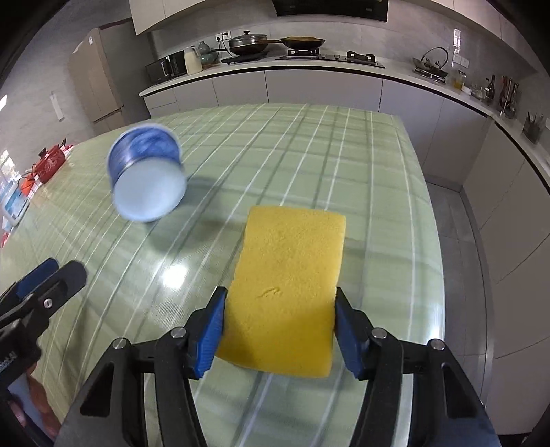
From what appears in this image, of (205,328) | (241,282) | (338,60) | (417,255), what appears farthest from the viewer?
(338,60)

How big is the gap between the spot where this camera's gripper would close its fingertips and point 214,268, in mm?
50

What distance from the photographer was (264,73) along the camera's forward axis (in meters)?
1.094

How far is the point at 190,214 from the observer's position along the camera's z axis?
178mm

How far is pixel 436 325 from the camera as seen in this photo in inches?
3.98

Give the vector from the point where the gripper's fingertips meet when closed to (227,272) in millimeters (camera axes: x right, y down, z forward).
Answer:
(-35, -11, 11)

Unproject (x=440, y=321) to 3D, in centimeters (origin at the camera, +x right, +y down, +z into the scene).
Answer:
(11.1, 5.8, 10.3)

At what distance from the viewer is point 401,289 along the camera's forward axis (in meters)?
0.118

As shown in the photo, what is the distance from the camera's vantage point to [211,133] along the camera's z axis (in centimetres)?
27.1

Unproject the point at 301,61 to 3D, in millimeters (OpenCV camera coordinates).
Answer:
(150, -1085, 972)

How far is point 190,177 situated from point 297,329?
0.631 ft

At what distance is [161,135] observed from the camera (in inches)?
5.69

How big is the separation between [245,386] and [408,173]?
0.773 ft

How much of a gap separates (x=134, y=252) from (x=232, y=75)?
152.8 centimetres

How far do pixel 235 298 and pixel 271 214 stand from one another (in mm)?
55

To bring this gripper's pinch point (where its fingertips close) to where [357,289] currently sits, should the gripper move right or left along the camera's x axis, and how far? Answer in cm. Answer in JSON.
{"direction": "right", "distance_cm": 4.9}

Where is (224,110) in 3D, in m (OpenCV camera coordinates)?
(-0.096, -0.225, 0.324)

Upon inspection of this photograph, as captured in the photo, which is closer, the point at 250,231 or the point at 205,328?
the point at 205,328

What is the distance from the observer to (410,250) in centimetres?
13.4

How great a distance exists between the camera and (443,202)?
122.0 cm

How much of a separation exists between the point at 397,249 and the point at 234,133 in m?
0.243

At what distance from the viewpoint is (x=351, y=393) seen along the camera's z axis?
0.283ft

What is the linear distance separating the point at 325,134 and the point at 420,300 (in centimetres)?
21.3

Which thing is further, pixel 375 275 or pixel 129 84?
pixel 129 84

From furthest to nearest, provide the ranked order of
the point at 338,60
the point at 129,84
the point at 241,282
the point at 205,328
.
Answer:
1. the point at 129,84
2. the point at 338,60
3. the point at 241,282
4. the point at 205,328

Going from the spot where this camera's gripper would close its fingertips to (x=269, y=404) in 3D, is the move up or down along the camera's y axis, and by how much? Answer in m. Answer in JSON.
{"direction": "down", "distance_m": 0.055}

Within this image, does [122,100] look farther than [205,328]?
Yes
